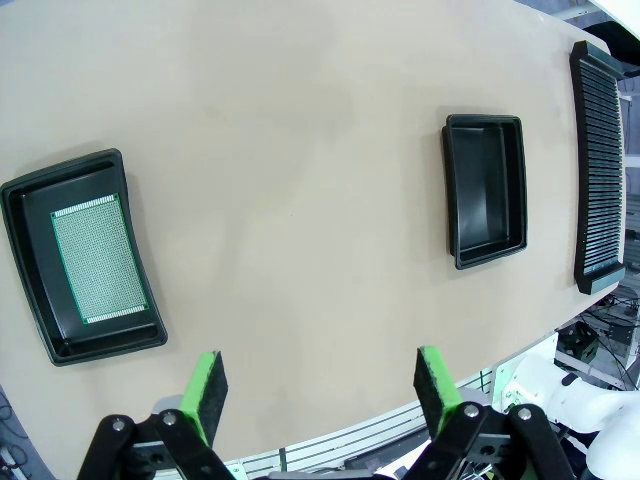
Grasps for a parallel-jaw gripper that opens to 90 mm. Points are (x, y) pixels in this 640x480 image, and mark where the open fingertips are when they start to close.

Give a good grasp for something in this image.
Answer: [[431, 179], [460, 176]]

